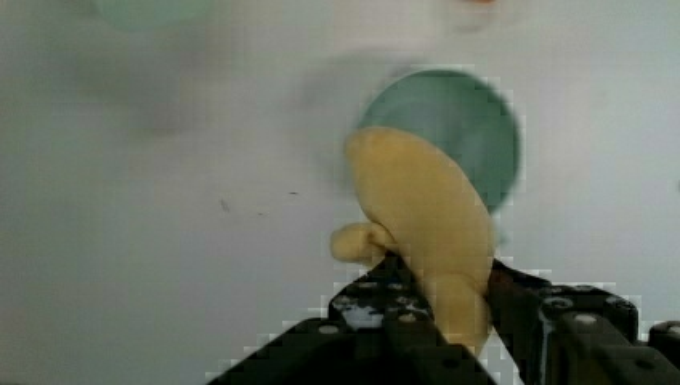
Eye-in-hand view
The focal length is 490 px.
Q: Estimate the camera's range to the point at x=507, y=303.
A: 15.0 centimetres
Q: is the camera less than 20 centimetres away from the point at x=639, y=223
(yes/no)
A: no
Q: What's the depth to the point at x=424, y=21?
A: 44.0 centimetres
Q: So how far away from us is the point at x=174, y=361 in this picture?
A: 39.6 centimetres
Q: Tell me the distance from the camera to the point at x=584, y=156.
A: 42.1 centimetres
